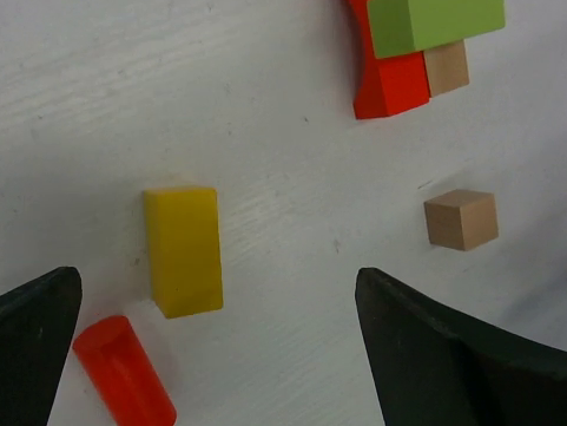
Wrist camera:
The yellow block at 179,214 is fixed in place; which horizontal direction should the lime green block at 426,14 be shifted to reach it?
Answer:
Left.
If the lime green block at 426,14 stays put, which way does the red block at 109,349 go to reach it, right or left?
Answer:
Right.
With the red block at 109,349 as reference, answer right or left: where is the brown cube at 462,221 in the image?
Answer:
Right.
